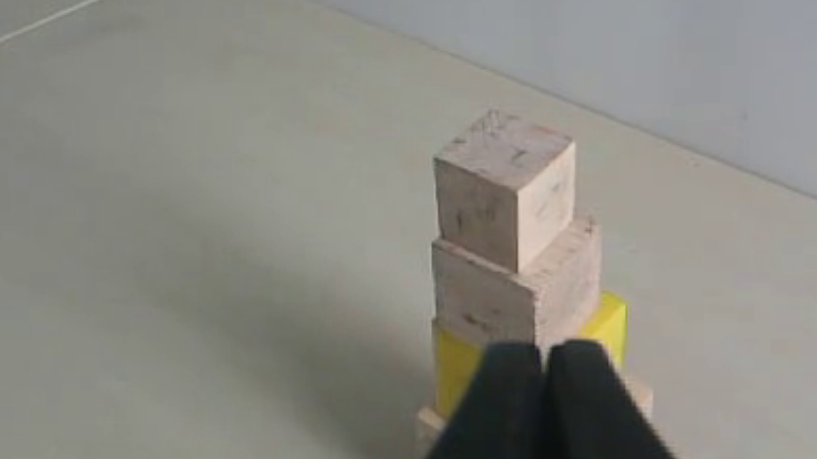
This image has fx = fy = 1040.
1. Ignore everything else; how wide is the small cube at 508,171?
I'd say 6.1 centimeters.
